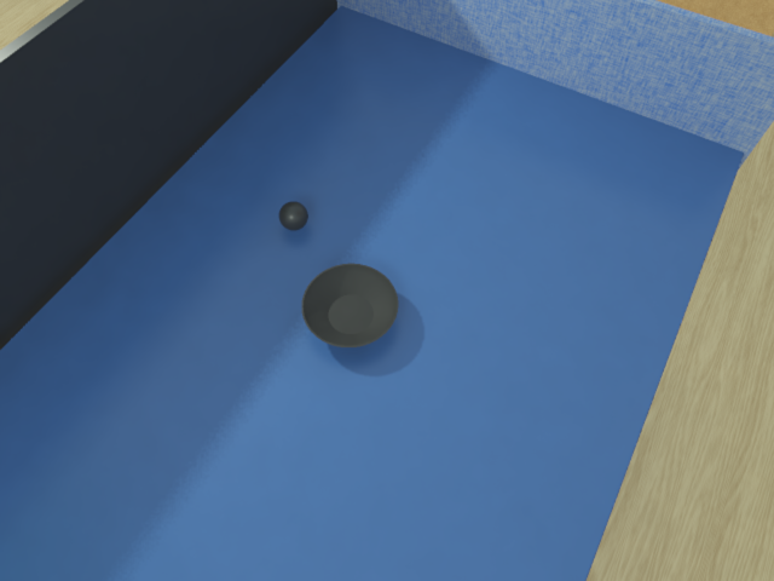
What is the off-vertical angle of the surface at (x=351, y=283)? 52°.
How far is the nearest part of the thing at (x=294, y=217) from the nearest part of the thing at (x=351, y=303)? 12.3 cm.
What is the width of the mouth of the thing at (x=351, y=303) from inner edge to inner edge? 16.4 cm.
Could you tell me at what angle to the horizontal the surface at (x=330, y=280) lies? 43°.
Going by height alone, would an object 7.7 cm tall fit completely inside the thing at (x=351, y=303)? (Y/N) N.
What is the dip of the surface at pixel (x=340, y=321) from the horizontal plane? 0°.
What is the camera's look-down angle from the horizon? 59°.
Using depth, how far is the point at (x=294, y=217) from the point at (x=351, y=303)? 20.2 cm.
